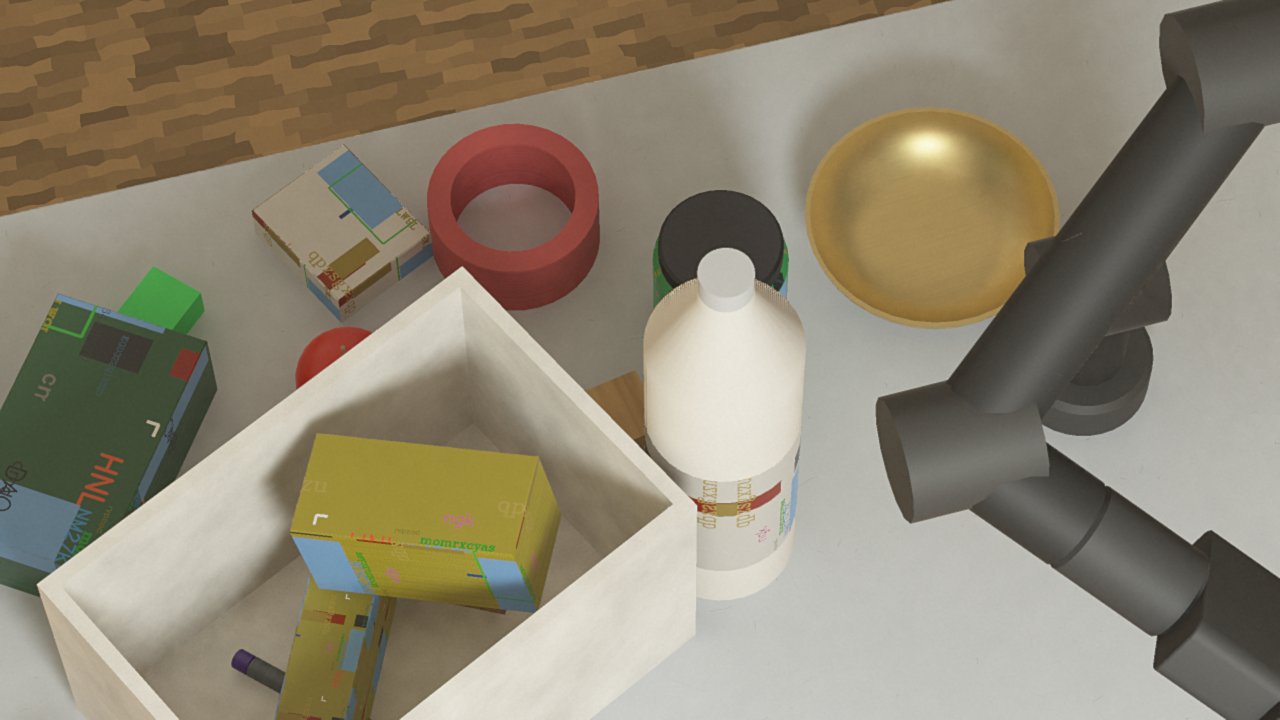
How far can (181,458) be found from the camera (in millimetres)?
2388

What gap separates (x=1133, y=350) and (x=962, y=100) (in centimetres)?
22.1

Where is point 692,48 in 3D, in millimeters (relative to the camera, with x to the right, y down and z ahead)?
(46, -275, 3535)

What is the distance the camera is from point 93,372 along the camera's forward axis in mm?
2355

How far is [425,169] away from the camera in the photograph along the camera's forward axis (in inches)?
98.11

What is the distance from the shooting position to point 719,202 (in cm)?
235.4

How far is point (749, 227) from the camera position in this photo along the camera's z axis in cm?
234.5

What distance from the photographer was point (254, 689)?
7.619 ft

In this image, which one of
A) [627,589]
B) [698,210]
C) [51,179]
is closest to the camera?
[627,589]

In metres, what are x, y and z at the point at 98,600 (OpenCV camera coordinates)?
(-0.299, 0.133, 2.216)

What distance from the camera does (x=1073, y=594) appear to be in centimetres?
235.0

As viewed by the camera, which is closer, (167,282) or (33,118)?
(167,282)

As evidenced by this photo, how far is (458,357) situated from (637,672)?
0.210 m

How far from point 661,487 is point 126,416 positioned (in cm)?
34.6

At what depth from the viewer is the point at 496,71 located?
3.525m

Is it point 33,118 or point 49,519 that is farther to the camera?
point 33,118

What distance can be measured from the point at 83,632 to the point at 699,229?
443mm

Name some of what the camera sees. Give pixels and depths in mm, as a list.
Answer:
- box [426, 522]: 2188 mm
- bowl [928, 216]: 2468 mm
